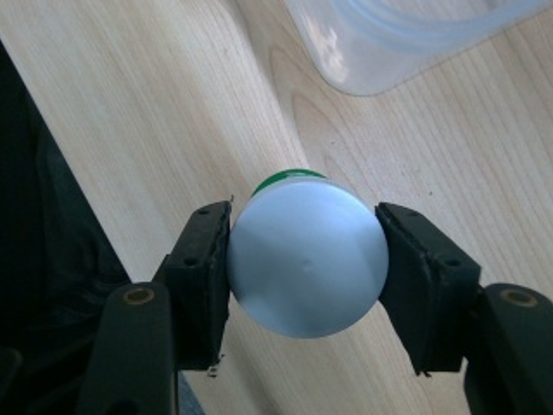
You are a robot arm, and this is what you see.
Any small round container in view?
yes

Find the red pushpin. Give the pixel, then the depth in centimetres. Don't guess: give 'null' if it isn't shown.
null

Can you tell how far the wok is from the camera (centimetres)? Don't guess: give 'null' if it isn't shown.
null

